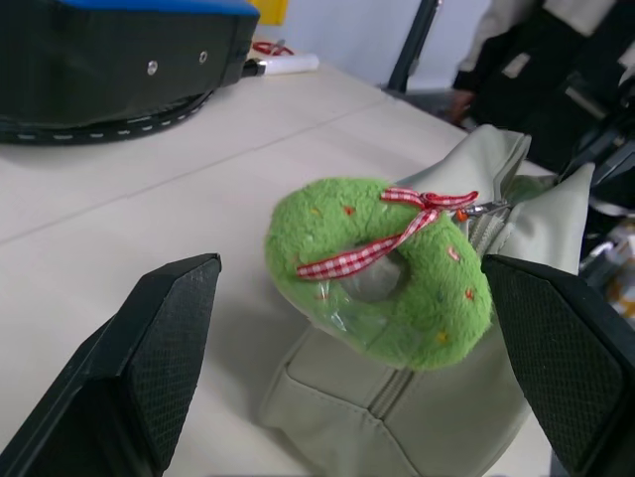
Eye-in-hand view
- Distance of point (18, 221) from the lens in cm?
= 28.3
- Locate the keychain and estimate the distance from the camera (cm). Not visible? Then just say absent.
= (382, 267), 12.7 cm
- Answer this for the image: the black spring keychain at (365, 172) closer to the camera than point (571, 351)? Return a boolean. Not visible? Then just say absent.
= absent
